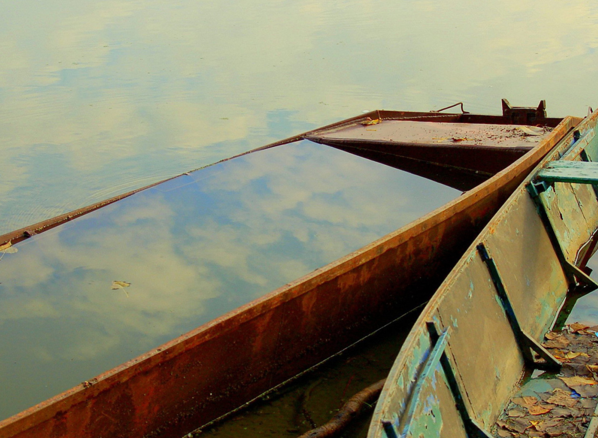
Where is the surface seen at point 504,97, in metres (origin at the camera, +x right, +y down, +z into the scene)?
(3.21, -1.90, 10.79)

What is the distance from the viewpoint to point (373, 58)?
12.1 m

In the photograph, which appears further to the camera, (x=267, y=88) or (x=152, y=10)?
(x=152, y=10)

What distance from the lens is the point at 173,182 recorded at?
7.67 meters

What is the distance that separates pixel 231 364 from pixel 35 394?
1.52 meters

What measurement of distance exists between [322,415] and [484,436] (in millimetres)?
1258

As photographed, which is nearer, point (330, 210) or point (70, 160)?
point (330, 210)

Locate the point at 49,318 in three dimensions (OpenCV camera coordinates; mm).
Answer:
(-2053, 819, 5620)

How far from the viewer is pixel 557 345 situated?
15.7ft

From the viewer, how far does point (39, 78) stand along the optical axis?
37.1 ft

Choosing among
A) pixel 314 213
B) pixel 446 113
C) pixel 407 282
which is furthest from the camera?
pixel 446 113

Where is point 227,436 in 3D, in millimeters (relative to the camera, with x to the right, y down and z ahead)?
(-447, 1369, 4306)

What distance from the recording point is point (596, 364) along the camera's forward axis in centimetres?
450

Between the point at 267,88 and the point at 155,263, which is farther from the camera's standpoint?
the point at 267,88

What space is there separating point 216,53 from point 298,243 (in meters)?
6.76

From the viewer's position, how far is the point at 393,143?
7870mm

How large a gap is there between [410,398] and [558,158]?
11.5 feet

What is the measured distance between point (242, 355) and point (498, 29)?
431 inches

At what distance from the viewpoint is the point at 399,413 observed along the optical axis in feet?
9.73

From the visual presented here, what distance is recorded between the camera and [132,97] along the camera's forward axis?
421 inches

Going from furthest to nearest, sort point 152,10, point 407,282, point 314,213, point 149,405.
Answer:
point 152,10
point 314,213
point 407,282
point 149,405

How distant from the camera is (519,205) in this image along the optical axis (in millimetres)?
5038

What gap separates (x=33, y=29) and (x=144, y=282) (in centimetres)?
906
